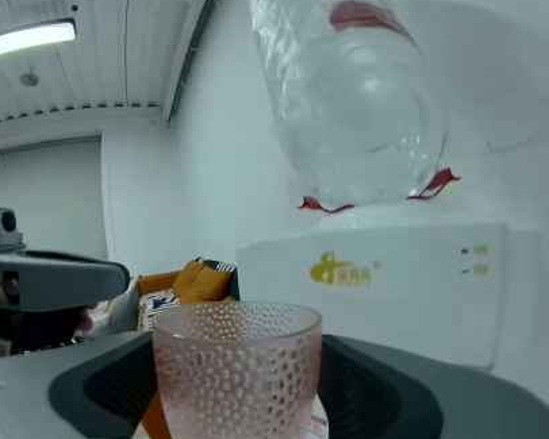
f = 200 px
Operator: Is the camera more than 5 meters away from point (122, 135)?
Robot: no
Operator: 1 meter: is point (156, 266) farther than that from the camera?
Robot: yes
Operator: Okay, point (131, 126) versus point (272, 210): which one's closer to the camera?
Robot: point (272, 210)
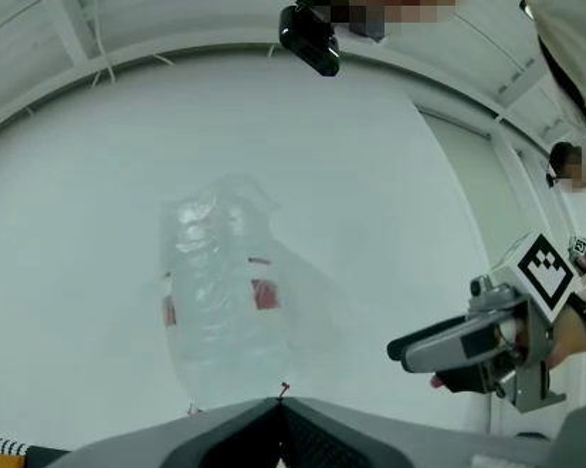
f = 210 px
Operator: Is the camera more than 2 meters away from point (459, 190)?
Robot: no
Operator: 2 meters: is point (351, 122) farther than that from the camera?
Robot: no
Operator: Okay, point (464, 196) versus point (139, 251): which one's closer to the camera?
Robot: point (139, 251)
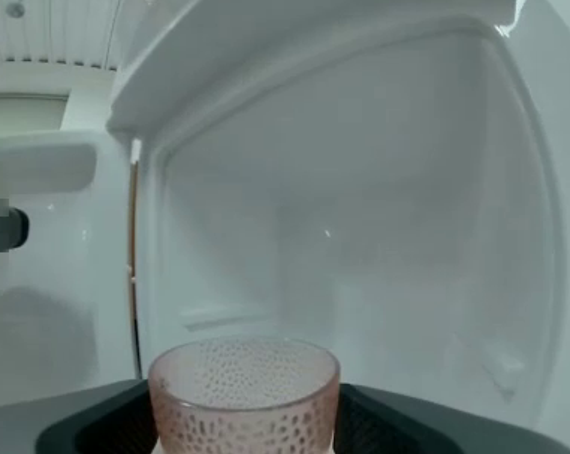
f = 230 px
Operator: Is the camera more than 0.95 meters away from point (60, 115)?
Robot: yes
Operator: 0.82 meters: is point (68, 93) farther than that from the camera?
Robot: yes
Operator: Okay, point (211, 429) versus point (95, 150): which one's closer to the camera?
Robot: point (211, 429)
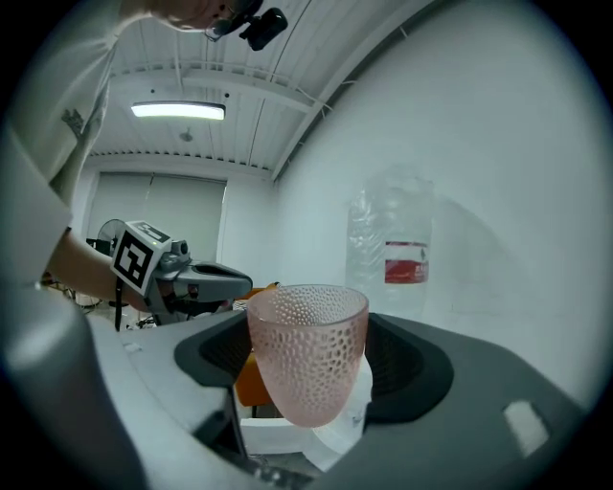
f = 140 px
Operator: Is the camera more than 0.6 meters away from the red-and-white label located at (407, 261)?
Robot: no
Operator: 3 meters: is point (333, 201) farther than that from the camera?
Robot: no
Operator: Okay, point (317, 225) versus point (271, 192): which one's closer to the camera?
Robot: point (317, 225)
